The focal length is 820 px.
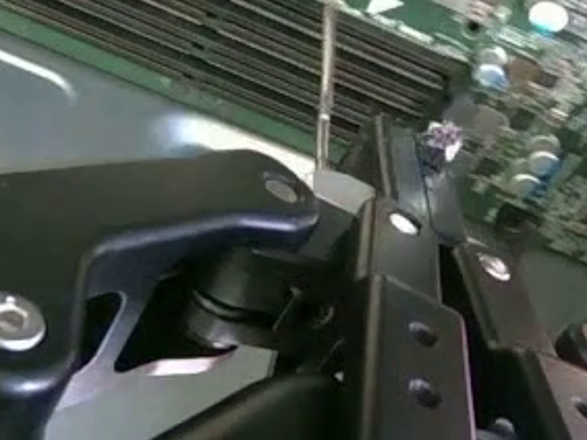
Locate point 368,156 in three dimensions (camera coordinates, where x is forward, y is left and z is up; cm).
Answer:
(14.7, -1.4, 1.1)

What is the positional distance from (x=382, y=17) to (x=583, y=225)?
91 mm

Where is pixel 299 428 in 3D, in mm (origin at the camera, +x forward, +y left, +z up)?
(81, -1, -21)

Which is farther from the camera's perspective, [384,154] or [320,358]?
[384,154]

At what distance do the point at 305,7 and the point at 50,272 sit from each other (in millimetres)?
142

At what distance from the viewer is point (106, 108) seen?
0.225m

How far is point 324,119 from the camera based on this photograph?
22.2 cm

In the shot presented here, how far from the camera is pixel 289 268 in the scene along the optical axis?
10.9 cm

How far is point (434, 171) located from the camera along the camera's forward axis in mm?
148

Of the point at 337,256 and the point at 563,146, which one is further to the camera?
the point at 563,146

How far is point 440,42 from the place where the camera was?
20.9 cm

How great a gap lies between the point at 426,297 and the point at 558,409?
0.021 m

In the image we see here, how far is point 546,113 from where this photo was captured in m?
0.218

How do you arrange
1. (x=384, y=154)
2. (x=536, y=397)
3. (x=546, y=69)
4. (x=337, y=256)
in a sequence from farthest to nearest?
(x=546, y=69), (x=384, y=154), (x=337, y=256), (x=536, y=397)

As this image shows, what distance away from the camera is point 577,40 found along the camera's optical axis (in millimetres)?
203

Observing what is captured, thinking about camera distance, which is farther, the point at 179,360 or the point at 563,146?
the point at 563,146

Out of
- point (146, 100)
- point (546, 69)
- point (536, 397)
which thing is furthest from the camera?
point (146, 100)

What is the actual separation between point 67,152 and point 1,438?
14.9cm

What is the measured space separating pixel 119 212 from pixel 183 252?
0.010 m

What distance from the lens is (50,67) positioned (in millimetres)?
226

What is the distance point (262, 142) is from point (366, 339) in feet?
0.509

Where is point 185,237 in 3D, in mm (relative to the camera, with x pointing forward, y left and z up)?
(99, 13, -2)

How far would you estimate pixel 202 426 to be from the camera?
0.077 m
